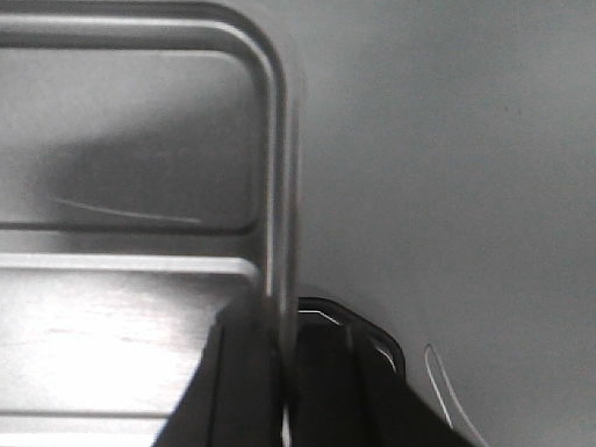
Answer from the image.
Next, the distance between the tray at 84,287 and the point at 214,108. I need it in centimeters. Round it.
around 5 cm
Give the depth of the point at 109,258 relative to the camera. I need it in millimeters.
around 128 mm
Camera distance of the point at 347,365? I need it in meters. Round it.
around 0.09 m
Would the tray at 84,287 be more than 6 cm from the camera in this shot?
yep
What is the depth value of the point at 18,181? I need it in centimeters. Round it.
around 13 cm
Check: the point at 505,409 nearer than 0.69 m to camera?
nope
